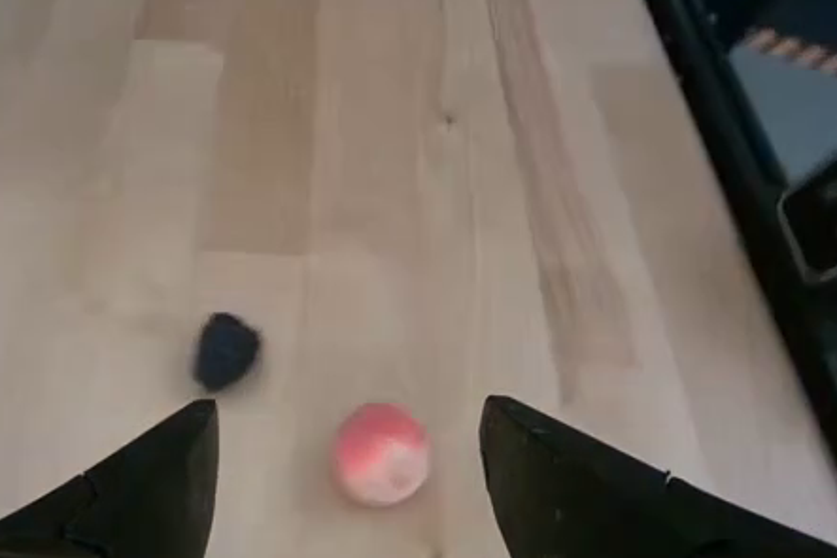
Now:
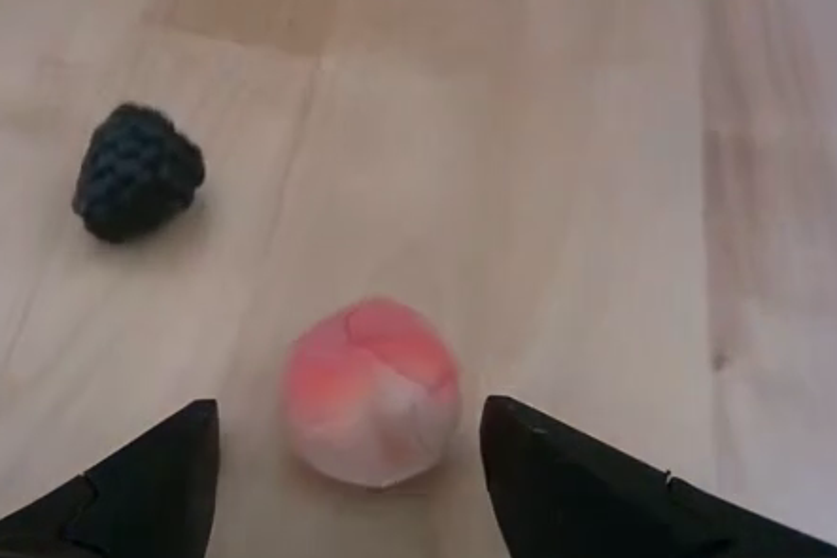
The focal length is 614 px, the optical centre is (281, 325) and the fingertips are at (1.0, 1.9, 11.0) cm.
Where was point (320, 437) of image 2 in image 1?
[357, 479]
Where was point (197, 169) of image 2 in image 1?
[256, 342]
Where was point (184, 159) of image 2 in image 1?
[251, 340]
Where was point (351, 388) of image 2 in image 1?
[370, 452]
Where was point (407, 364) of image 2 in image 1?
[397, 437]
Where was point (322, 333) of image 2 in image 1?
[349, 423]
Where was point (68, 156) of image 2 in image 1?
[176, 343]
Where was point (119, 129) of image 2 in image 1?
[216, 329]
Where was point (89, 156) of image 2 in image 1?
[201, 346]
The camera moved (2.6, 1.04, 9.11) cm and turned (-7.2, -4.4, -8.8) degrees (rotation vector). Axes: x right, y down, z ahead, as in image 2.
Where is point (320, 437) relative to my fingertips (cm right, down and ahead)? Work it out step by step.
Same point in image 1: (357, 479)
Lens distortion: small
With the camera's turn undone = (357, 479) rotated by (7.2, 4.4, 8.8) degrees = (384, 414)
Disparity in x = 384 − 320 = 64 px
Pixels from centre = 384 − 281 = 103 px
Depth = (focal length × move right − pixels from centre × move ahead) / disparity = (614 × 2.6 − 103 × 9.11) / 64 = (1596.4 − 938.33) / 64 = 658.07 / 64 = 10.3 cm
Right of the camera = (x − centre x) × depth / focal length = (320 − 281) × 10.3 / 614 = 0.7 cm
Down from the camera = (y − centre y) × depth / focal length = (437 − 325) × 10.3 / 614 = 1.9 cm
Offset = (right, down, depth) − fingertips = (0.7, 1.9, 10.3) − (1.0, 1.9, 11.0) = (-0.3, 0.0, -0.7) cm
Would closing now pinch that exact spot? yes
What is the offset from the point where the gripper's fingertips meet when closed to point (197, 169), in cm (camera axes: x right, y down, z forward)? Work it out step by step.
Same point in image 1: (256, 342)
Lens distortion: small
With the camera's turn undone = (256, 342) rotated by (7.2, 4.4, 8.8) degrees = (307, 264)
Disparity in x = 307 − 197 = 110 px
Pixels from centre = 307 − 281 = 26 px
Depth = (focal length × move right − pixels from centre × move ahead) / disparity = (614 × 2.6 − 26 × 9.11) / 110 = (1596.4 − 236.86) / 110 = 1359.54 / 110 = 12.4 cm
Right of the camera = (x − centre x) × depth / focal length = (197 − 281) × 12.4 / 614 = -1.7 cm
Down from the camera = (y − centre y) × depth / focal length = (169 − 325) × 12.4 / 614 = -3.2 cm
Offset = (right, down, depth) − fingertips = (-1.7, -3.2, 12.4) − (1.0, 1.9, 11.0) = (-2.7, -5.1, 1.4) cm
Would closing now pinch that exact spot? no
